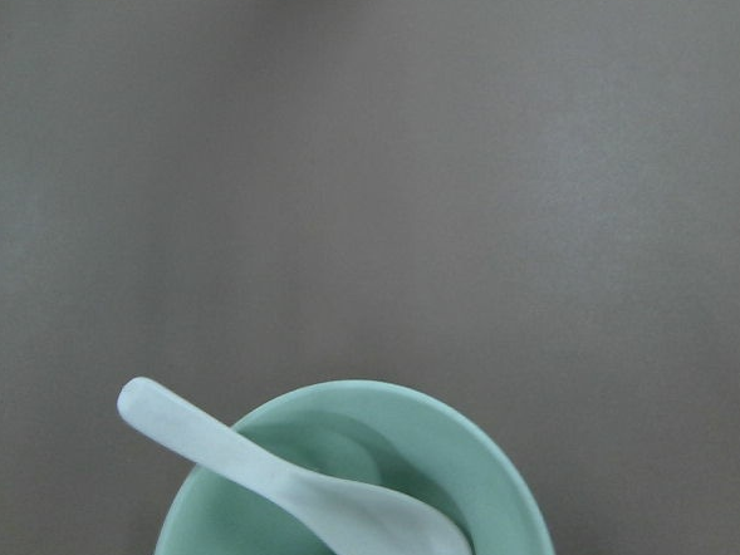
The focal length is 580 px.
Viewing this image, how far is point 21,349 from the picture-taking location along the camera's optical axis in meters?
0.309

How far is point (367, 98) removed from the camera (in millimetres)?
345

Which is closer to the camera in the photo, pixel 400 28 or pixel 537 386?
pixel 537 386

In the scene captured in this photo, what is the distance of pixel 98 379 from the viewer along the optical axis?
29.5 cm

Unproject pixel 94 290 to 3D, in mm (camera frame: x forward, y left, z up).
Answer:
(318, 149, -7)

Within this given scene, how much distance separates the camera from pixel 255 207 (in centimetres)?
32.4

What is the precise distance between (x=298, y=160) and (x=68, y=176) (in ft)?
0.472

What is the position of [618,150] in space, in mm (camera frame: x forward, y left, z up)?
(304, -131, 67)

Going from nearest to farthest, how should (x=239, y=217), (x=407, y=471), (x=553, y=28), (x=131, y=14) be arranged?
(x=407, y=471)
(x=239, y=217)
(x=553, y=28)
(x=131, y=14)

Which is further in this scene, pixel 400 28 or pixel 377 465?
pixel 400 28

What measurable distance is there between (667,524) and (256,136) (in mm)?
285

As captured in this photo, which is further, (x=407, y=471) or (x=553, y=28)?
(x=553, y=28)

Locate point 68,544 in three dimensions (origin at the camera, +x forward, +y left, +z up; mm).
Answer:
(262, 136, -120)

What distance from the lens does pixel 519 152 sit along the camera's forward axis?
31.2 centimetres

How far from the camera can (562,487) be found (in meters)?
0.240

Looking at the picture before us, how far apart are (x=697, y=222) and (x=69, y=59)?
1.325ft

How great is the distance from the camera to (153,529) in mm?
259

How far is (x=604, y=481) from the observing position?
0.239 metres

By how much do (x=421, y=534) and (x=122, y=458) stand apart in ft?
0.481

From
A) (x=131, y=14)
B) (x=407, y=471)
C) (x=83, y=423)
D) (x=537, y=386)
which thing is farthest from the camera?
(x=131, y=14)

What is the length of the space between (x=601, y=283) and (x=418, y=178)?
0.108m

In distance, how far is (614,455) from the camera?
9.53 inches

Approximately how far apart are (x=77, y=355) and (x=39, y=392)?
0.025 meters
